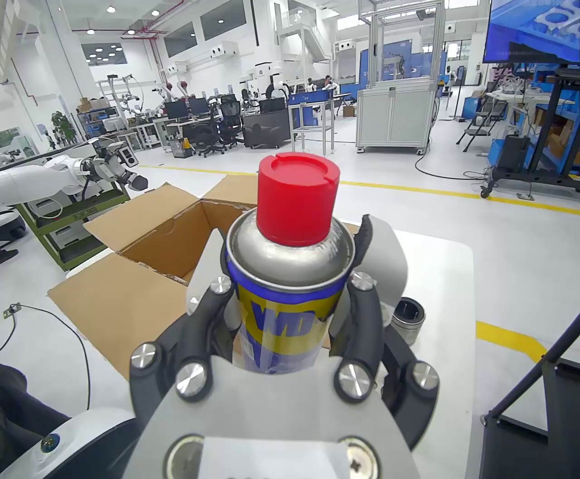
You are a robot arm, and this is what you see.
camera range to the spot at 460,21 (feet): 11.8
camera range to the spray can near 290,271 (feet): 0.3
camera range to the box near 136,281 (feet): 1.1
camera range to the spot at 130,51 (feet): 18.9
